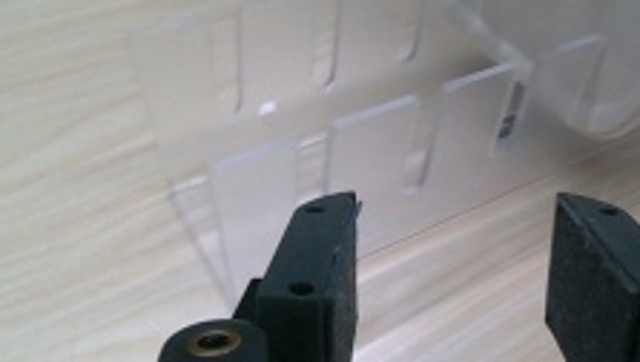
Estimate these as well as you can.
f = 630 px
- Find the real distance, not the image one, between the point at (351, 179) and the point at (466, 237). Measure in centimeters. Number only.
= 6.8
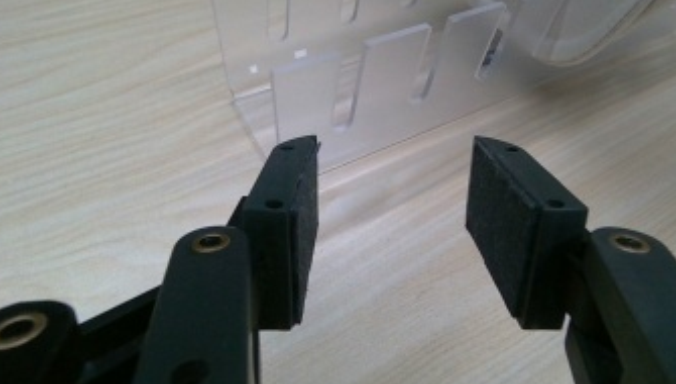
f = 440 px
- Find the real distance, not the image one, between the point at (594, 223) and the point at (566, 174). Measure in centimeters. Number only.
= 2.9
